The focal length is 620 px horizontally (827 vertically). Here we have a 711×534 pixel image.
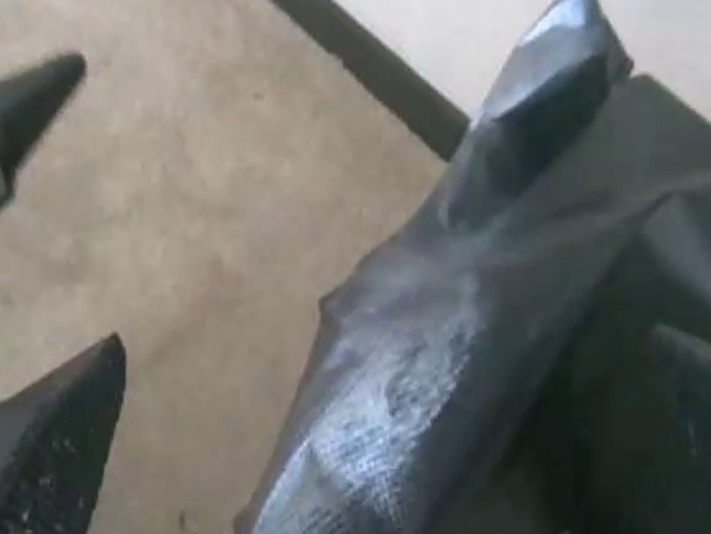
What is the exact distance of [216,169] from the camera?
0.69 metres

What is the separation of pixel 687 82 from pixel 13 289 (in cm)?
60.1

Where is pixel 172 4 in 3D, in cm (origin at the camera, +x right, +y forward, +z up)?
(-23.7, 81.8, 25.4)

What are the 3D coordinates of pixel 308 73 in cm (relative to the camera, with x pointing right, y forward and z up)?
(-5.8, 77.7, 17.6)

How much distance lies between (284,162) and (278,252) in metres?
0.10

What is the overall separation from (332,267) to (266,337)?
9.1 centimetres

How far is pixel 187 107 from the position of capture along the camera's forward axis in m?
0.73

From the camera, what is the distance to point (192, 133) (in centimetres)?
71.5

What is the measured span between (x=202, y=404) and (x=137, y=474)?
72 millimetres

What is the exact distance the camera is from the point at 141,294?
60.4cm

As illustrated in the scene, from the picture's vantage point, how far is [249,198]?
0.68 meters

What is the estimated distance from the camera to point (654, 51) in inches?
19.37

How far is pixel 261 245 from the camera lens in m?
0.64

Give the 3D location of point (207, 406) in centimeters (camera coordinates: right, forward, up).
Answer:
(-13.3, 54.9, -9.4)

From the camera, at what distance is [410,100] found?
72.2cm

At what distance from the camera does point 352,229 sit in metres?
0.66

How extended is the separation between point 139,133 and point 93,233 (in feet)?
0.38

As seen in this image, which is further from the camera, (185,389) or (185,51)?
(185,51)

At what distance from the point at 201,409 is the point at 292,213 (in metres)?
0.20

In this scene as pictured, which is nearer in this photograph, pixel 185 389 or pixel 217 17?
pixel 185 389
